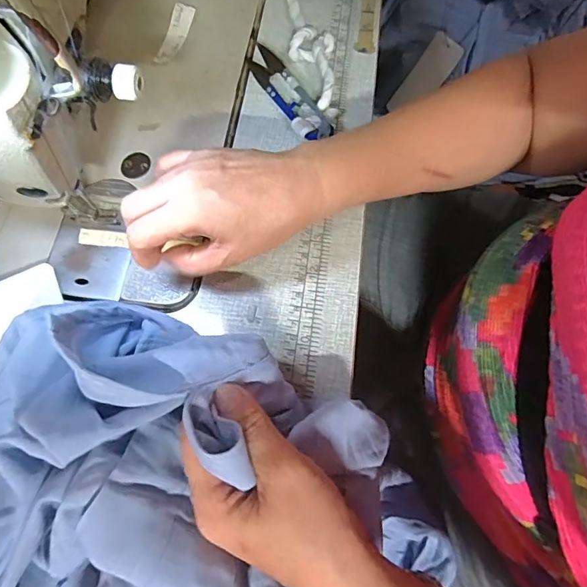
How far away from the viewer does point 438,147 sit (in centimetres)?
29.5

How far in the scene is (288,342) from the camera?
32.3 cm

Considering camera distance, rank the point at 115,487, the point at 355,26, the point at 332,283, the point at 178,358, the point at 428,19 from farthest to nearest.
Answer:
the point at 428,19 > the point at 355,26 > the point at 332,283 > the point at 178,358 > the point at 115,487

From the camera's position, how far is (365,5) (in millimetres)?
401

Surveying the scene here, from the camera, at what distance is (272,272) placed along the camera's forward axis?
1.105 feet

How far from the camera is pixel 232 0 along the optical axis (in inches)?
16.31

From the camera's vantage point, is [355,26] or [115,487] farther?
[355,26]

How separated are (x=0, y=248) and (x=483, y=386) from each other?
37.5 cm

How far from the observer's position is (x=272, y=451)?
0.238 meters

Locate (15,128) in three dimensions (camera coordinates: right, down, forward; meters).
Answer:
(-0.126, -0.076, 0.196)

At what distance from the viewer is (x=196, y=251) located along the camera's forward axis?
28.9 cm

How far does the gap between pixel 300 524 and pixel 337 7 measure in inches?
16.42

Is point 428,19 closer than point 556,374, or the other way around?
point 556,374

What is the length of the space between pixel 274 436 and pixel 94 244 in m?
0.207

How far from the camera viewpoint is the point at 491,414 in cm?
34.3

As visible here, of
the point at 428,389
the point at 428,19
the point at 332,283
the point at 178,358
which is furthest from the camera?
the point at 428,19

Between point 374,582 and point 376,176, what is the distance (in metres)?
0.211

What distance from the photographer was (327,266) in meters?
0.336

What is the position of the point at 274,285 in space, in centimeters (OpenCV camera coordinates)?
(-1.4, -0.9, 33.5)

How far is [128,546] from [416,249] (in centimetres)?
38.8

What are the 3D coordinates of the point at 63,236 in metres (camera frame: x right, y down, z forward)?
(-0.178, -0.047, 0.349)

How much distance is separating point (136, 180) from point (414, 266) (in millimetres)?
310

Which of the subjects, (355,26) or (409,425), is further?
(409,425)
